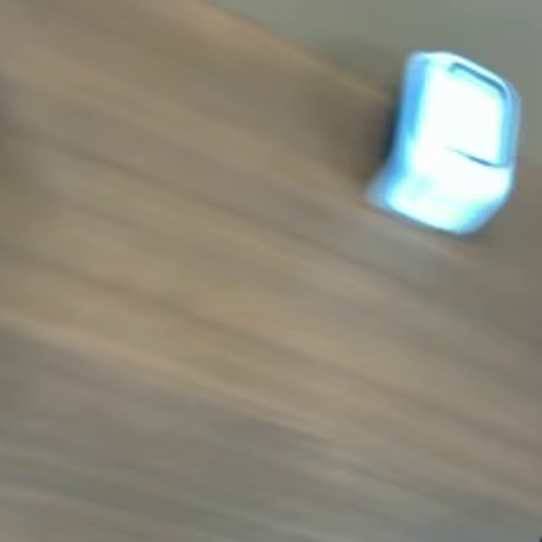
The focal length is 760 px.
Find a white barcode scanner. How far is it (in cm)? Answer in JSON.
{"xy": [442, 183], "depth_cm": 61.0}
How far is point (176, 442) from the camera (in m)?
0.438
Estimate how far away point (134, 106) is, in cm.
56.2
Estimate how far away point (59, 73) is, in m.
0.545
